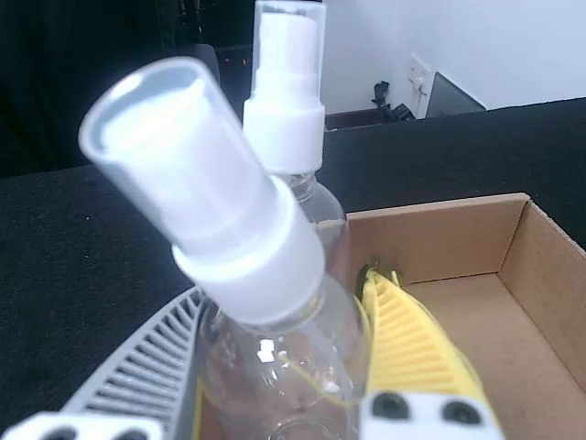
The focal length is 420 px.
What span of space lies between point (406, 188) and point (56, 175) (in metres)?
0.275

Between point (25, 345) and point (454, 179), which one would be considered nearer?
point (25, 345)

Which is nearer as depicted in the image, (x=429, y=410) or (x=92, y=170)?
(x=429, y=410)

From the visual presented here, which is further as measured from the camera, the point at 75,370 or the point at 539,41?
the point at 539,41

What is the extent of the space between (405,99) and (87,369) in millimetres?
1655

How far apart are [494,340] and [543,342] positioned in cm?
2.2

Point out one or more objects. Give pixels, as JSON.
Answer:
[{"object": "standing capped bottle", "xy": [288, 101]}, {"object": "tilted capped bottle", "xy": [275, 367]}]

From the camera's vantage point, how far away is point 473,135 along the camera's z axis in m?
0.351

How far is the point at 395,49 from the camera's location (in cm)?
165.1

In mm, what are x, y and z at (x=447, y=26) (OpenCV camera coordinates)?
(487, -557, 1235)

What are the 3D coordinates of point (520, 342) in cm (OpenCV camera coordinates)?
(11.5, 6.1, 20.2)

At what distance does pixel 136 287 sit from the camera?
245 millimetres

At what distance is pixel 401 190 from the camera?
0.299 m

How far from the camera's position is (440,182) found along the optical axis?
1.001ft

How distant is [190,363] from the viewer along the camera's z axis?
94 millimetres

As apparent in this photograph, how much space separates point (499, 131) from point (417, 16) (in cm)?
124.5

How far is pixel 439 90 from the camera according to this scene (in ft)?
4.456

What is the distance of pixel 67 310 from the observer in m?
0.234
